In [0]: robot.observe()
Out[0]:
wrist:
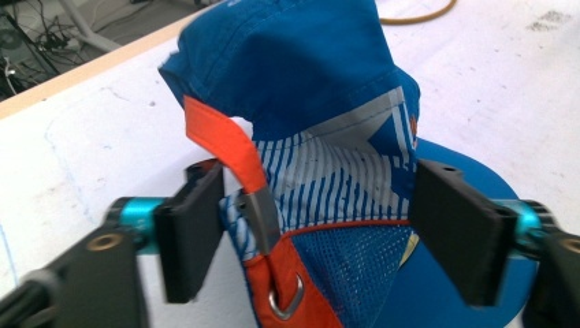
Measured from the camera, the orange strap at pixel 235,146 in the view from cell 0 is 3.7 in away.
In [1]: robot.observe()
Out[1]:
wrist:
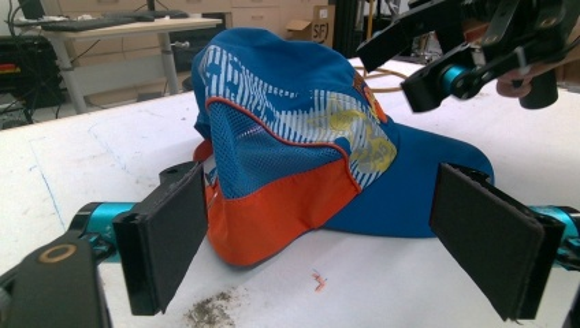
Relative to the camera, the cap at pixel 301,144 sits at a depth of 7.3 in.
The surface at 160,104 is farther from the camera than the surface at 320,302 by 10.0 in.
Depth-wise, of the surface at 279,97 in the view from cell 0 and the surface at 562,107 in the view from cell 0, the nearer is the surface at 279,97 in the view from cell 0.
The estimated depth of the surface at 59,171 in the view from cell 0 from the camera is 9.8 in.
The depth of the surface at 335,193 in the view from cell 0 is 4.4 in.
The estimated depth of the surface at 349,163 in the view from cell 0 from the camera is 4.3 in.
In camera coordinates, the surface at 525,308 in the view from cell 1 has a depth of 2.6 in.
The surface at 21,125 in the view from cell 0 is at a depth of 11.3 in.
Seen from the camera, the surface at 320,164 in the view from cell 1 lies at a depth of 6.9 in.
